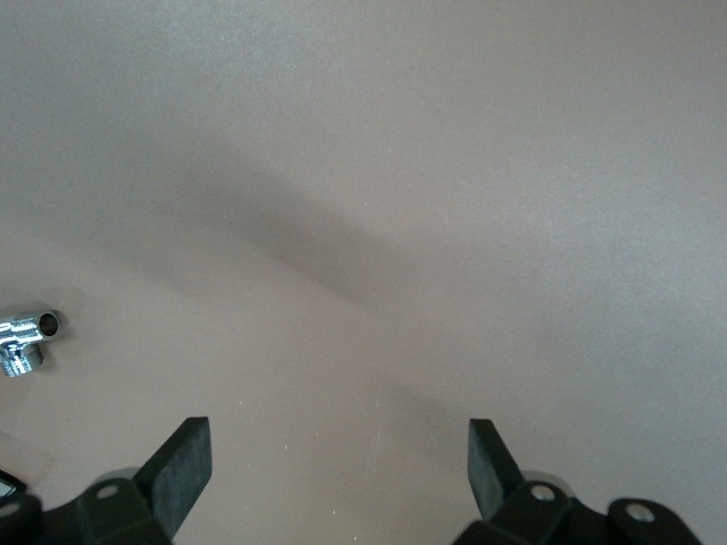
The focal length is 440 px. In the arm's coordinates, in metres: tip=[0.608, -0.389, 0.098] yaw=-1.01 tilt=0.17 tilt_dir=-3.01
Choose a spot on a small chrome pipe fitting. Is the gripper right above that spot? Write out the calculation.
Small chrome pipe fitting: pixel (26, 341)
Spot straight below the gripper: (362, 339)
Offset right in the image: about -0.201 m
Offset up in the image: about 0.003 m
Image right, in the arm's axes = (cos(yaw), sin(yaw)) = (cos(-1.01), sin(-1.01)) = (0.532, -0.847)
Image up, in the arm's axes = (-sin(yaw), cos(yaw)) = (0.847, 0.532)
Move = offset right * image right + offset up * image up = -0.201 * (0.532, -0.847) + 0.003 * (0.847, 0.532) = (-0.104, 0.172) m
Target = tip + move = (0.608, -0.389) + (-0.104, 0.172) = (0.504, -0.217) m
Length of the move = sqrt((-0.104)^2 + 0.172^2) = 0.201 m
Lined up (within 0.02 m)? 0.201 >= 0.02, so no
